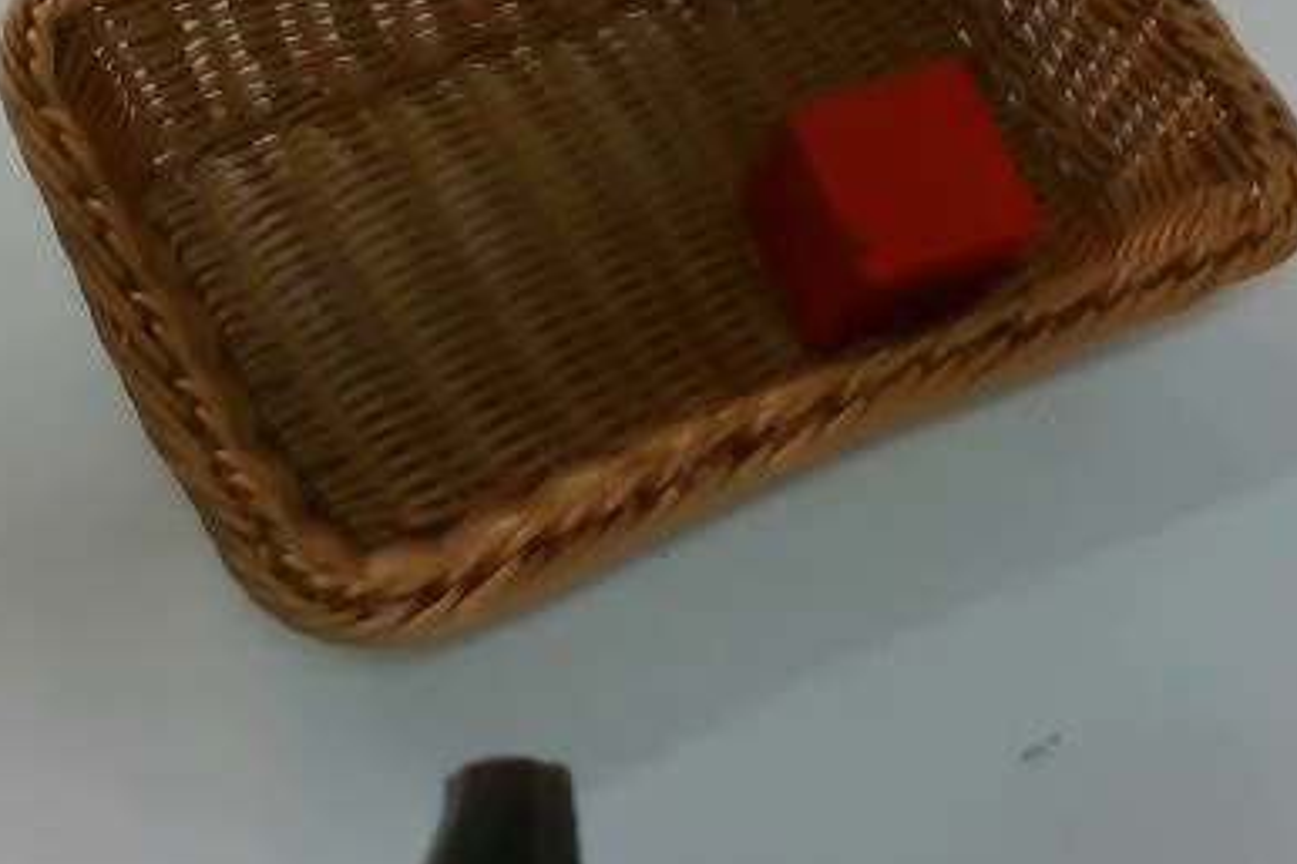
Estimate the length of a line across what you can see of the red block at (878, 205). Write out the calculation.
Real size ≈ 6.5 cm
Opposite edges: (764, 251), (1010, 153)
Apparent size = √((1010 − 764)² + (251 − 153)²) = 265 px
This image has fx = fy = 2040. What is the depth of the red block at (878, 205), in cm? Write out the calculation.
Distance from the camera = focal length × real size ÷ apparent size = 2040 × 6.5 ÷ 265 = 50.0 cm
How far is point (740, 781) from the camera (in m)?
0.48
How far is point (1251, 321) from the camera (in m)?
0.56
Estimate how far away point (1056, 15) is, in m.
0.56
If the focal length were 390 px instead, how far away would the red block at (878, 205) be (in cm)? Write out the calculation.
Distance from the camera = focal length × real size ÷ apparent size = 390 × 6.5 ÷ 265 = 9.6 cm
